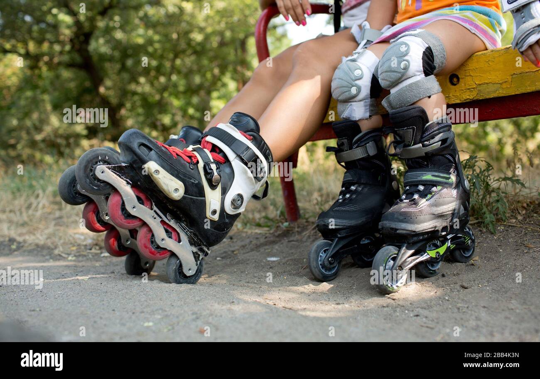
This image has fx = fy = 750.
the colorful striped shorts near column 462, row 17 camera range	1.45 m.
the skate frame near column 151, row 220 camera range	1.35 m.
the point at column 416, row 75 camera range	1.36 m.
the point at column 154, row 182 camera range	1.31 m.
